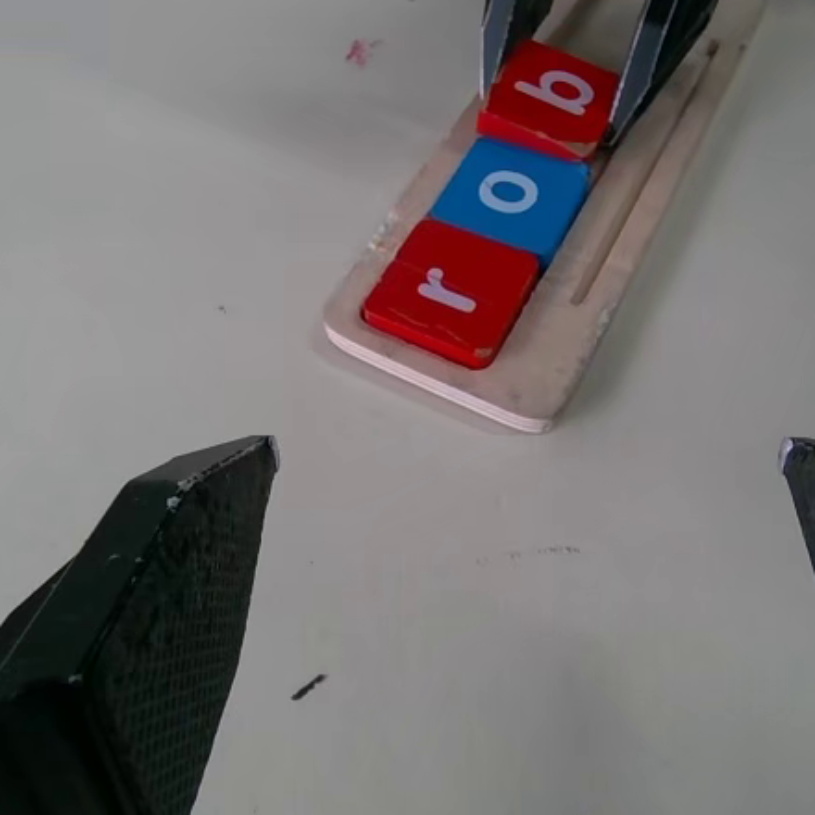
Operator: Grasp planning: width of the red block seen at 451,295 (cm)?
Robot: The red block seen at 451,295: about 3.2 centimeters.
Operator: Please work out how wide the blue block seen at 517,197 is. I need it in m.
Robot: Probably around 0.031 meters.
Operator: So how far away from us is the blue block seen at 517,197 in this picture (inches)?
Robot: 7.1 inches from the camera.
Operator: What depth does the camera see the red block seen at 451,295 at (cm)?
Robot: 16.8 centimeters, roughly.
